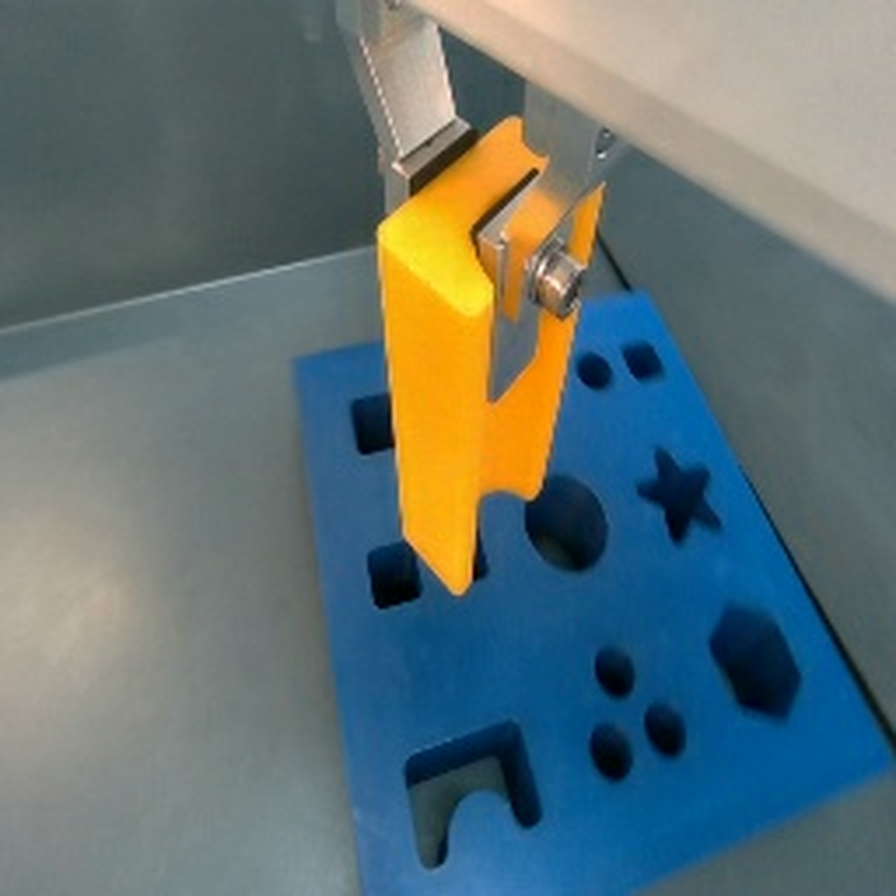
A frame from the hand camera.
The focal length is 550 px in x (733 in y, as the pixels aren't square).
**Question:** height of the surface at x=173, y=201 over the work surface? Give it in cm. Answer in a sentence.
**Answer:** It's 4.7 centimeters up.

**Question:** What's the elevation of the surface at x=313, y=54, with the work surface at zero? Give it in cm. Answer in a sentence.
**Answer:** It's 10.5 centimeters up.

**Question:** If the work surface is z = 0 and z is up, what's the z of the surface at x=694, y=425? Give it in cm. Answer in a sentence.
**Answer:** Its height is 4.9 centimeters.

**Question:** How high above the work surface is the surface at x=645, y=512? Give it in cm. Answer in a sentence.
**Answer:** Its height is 4.9 centimeters.

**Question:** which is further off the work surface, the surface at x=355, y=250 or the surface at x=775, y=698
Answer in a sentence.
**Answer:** The surface at x=775, y=698 is higher.

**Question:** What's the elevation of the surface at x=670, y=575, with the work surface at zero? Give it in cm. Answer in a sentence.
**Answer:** Its height is 4.9 centimeters.

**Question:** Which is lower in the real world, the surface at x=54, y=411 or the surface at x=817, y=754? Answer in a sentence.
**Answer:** It's the surface at x=54, y=411.

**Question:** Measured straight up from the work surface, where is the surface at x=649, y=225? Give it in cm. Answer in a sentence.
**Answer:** It's 3.6 centimeters up.

